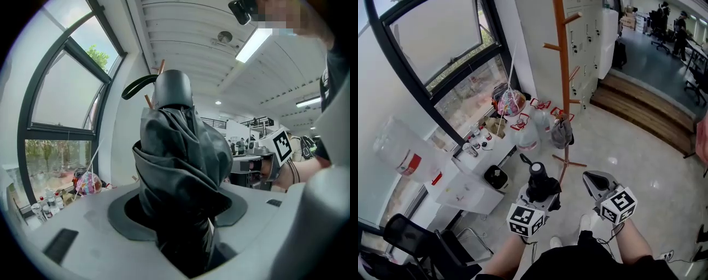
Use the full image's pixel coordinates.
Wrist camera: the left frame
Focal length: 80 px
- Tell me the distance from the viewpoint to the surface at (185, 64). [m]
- 1.51 m.
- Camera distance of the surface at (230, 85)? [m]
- 1.86 m.
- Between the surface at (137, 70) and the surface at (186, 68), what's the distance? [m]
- 1.17 m.
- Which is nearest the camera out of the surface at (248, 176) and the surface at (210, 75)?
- The surface at (248, 176).
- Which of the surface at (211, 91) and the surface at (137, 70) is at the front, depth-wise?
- The surface at (137, 70).
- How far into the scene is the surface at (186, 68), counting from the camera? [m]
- 1.61 m.
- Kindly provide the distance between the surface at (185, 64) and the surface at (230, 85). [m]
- 1.42 m.
